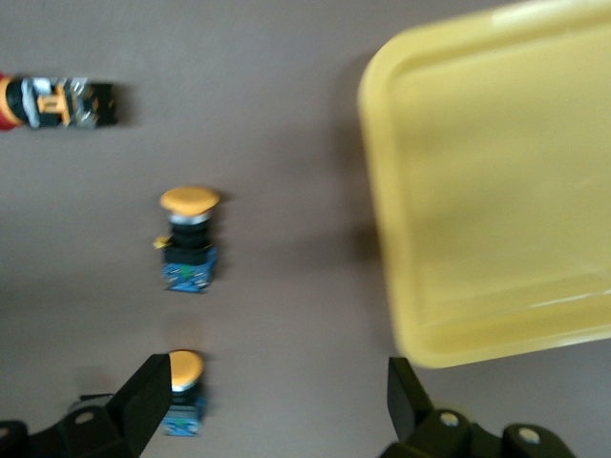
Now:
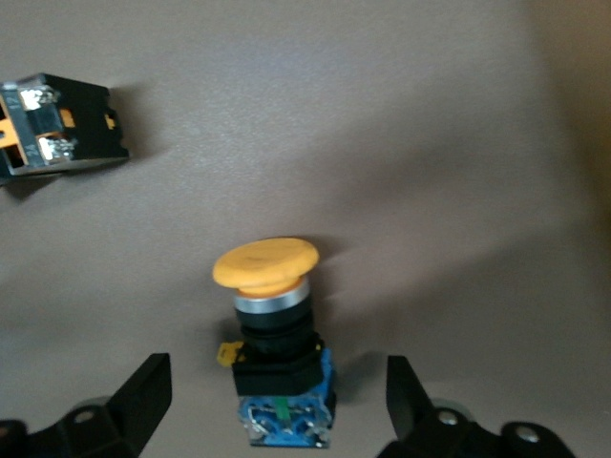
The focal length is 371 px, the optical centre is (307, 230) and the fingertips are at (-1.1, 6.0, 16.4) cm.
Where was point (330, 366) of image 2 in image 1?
[214, 257]
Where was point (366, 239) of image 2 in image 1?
[246, 196]
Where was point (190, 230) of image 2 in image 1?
[147, 174]
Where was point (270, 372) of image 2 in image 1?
[183, 252]
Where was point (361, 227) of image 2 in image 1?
[243, 190]
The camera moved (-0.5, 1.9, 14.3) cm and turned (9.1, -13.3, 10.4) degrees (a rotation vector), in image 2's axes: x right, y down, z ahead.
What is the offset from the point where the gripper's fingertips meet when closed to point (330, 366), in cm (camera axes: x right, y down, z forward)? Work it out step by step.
In image 1: (214, 257)
Lens distortion: small
With the camera's turn undone = (214, 257) rotated by (-9.1, 13.3, -10.4) degrees = (312, 324)
Disparity in y = 324 - 366 = -42 px
Pixels from centre = 324 - 230 = 94 px
Depth = (focal length * move down - pixels from centre * move ahead) / disparity = (371 * 1.9 - 94 * 14.3) / (-42) = (704.9 - 1344.2) / (-42) = -639.3 / (-42) = 15.2 cm
Right of the camera = (x - centre x) * depth / focal length = (330 - 307) * 15.2 / 371 = 0.9 cm
Down from the camera = (y - centre y) * depth / focal length = (366 - 230) * 15.2 / 371 = 5.6 cm
Offset = (right, down, depth) - fingertips = (0.9, 5.6, 15.2) - (-1.1, 6.0, 16.4) = (2.0, -0.4, -1.2) cm
Between the fingers? maybe
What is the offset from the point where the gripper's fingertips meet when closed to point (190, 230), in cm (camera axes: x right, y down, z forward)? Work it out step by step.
In image 1: (147, 174)
Lens distortion: small
With the camera's turn undone = (147, 174) rotated by (-9.1, 13.3, -10.4) degrees = (240, 255)
Disparity in x = 240 - 190 = 50 px
Pixels from centre = 240 - 307 = -67 px
Depth = (focal length * move right - pixels from centre * move ahead) / disparity = (371 * (-0.5) - (-67) * 14.3) / 50 = (-185.5 - (-958.1)) / 50 = 772.6 / 50 = 15.5 cm
Right of the camera = (x - centre x) * depth / focal length = (190 - 307) * 15.5 / 371 = -4.9 cm
Down from the camera = (y - centre y) * depth / focal length = (230 - 230) * 15.5 / 371 = 0.0 cm
Offset = (right, down, depth) - fingertips = (-4.9, 0.0, 15.5) - (-1.1, 6.0, 16.4) = (-3.8, -6.0, -0.9) cm
Between the fingers? no
